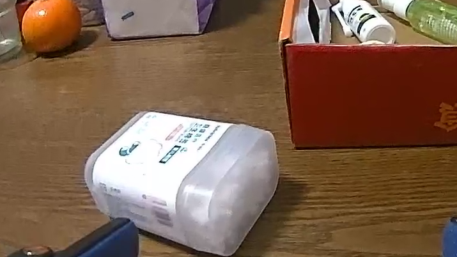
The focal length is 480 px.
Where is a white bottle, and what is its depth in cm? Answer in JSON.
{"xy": [196, 183], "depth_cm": 20.6}
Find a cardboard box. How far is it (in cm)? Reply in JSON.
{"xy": [420, 91], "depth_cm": 26.2}
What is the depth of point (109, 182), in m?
0.221
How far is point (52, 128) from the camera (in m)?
0.330
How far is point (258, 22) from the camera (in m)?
0.473
